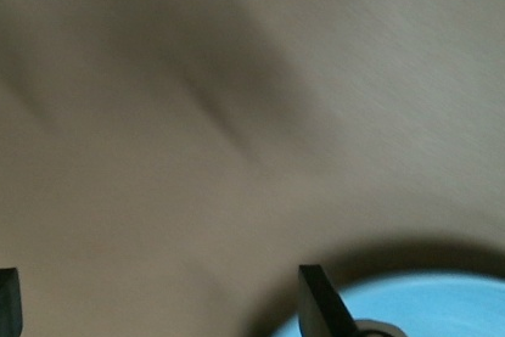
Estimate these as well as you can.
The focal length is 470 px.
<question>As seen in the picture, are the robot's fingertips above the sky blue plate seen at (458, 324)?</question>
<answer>Yes.</answer>
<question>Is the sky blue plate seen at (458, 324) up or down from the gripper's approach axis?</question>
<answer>The gripper should go down.</answer>
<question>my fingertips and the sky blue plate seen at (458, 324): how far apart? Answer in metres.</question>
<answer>It's 0.168 m.</answer>
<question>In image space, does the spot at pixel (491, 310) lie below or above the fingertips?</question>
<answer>In the picture, the spot at pixel (491, 310) is below the fingertips.</answer>
